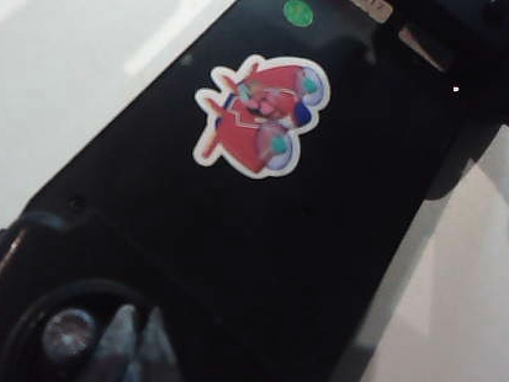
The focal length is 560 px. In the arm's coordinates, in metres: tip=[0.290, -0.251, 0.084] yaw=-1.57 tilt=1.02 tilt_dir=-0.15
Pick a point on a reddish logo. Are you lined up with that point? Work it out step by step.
Reddish logo: pixel (266, 102)
Where the gripper would land if lowered straight down: (99, 361)
Offset right in the image ~ 0.038 m
Offset up in the image ~ 0.067 m
Image right, in the arm's axes = (cos(yaw), sin(yaw)) = (cos(-1.57), sin(-1.57)) = (0.001, -1.000)
Image up, in the arm's axes = (-sin(yaw), cos(yaw)) = (1.000, 0.001)
Move = offset right * image right + offset up * image up = 0.038 * (0.001, -1.000) + 0.067 * (1.000, 0.001) = (0.067, -0.038) m
New position = tip + move = (0.290, -0.251) + (0.067, -0.038) = (0.357, -0.289) m
Distance to move = sqrt(0.067**2 + (-0.038)**2) = 0.077 m
Lined up (within 0.02 m)? 0.077 >= 0.02, so no
